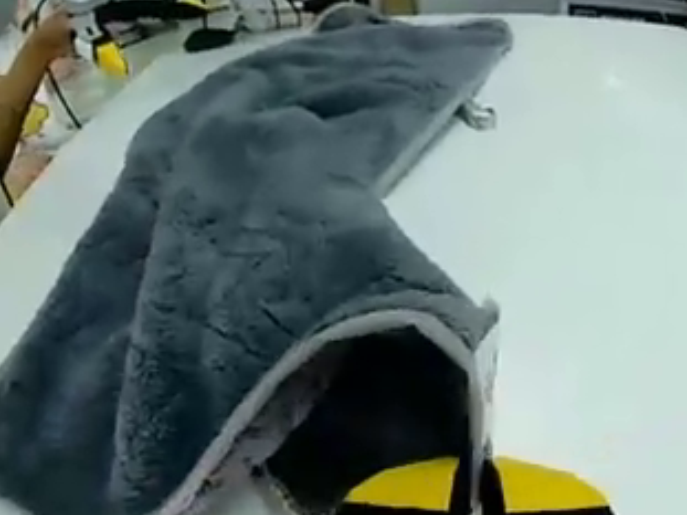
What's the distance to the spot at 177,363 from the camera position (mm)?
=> About 153 mm.
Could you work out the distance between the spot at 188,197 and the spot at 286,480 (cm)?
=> Approximately 14.7 cm.
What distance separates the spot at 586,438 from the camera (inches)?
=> Depth: 4.9 in.
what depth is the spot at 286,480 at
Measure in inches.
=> 5.1 in.
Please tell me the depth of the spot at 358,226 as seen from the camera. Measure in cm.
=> About 19.8 cm.
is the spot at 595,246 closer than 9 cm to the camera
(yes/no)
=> No.
